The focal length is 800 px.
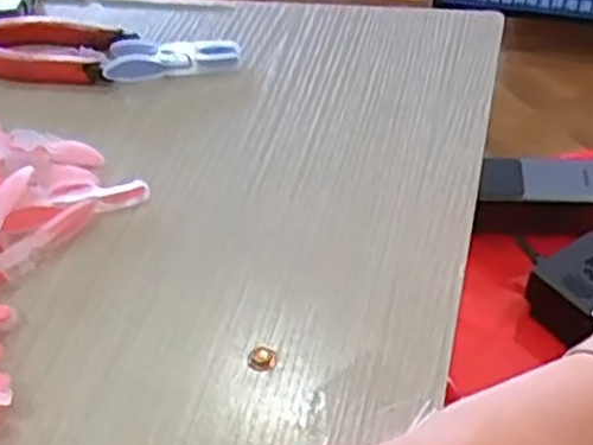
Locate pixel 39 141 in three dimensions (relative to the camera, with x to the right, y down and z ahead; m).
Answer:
(-0.138, -0.043, 0.426)

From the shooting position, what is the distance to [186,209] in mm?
397

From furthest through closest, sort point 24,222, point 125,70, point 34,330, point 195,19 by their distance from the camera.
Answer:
point 195,19 → point 125,70 → point 24,222 → point 34,330

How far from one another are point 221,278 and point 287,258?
3.2 centimetres

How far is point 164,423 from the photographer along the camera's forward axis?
1.019ft

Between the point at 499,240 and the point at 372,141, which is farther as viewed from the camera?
the point at 499,240

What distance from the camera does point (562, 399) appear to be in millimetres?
262

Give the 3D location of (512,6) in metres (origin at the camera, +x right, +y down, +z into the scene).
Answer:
(0.434, -0.434, 1.665)

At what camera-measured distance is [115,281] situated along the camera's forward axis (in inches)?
14.51

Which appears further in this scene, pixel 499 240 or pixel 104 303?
pixel 499 240

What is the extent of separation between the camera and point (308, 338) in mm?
331

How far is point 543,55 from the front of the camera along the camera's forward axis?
5.518 feet

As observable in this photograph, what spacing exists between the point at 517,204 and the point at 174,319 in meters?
0.437

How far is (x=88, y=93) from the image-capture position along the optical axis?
0.473 meters

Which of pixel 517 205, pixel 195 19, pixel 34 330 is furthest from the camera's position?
pixel 517 205

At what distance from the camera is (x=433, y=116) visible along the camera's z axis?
423 mm

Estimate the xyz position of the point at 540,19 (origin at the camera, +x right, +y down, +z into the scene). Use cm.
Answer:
(48.7, -40.5, 166.0)

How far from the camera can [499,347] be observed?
0.719m

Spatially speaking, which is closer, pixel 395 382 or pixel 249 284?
pixel 395 382

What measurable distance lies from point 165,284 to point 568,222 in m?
0.451

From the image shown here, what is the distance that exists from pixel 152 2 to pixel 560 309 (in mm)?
381

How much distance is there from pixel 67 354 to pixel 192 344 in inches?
2.14

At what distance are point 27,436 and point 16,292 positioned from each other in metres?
0.080
